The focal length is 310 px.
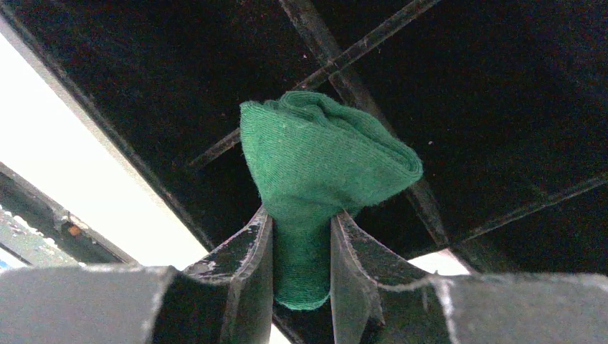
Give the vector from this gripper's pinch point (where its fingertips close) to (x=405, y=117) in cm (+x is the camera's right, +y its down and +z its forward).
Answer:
(5.3, -4.5, 1.2)

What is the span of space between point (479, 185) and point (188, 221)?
0.130 meters

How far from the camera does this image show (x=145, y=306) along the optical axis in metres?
0.031

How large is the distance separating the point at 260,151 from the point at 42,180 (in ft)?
0.715

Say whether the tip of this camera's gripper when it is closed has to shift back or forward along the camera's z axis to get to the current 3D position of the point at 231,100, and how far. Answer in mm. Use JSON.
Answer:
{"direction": "forward", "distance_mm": 23}

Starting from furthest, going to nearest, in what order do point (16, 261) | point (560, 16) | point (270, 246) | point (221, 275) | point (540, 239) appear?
1. point (16, 261)
2. point (540, 239)
3. point (560, 16)
4. point (270, 246)
5. point (221, 275)

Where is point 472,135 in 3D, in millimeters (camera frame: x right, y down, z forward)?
(86, -19, 159)

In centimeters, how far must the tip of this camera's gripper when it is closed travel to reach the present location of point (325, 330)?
6.2

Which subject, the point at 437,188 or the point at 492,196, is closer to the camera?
the point at 492,196

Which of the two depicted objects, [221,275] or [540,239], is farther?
[540,239]

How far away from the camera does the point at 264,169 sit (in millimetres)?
107

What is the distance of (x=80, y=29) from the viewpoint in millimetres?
118

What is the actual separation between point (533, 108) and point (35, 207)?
35.4 cm

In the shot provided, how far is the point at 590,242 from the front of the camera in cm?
17.1

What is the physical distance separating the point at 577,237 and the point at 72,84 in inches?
9.91

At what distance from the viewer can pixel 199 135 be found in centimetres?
14.8

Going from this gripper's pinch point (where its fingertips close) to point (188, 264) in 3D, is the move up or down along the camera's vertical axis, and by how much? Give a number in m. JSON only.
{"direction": "down", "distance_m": 0.053}

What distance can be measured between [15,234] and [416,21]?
0.335 meters

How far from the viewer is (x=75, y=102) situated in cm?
10.7

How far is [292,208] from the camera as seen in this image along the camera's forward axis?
111 millimetres

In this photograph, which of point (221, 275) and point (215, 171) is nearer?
point (221, 275)

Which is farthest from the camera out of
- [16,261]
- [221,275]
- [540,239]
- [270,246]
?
[16,261]

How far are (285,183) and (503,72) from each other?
11.9cm

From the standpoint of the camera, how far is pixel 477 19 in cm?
13.8

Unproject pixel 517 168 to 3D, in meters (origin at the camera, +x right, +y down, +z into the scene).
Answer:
(0.094, -0.002, 0.137)

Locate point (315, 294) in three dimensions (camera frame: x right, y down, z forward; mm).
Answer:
(3, 48, 121)

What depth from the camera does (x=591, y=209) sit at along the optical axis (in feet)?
0.538
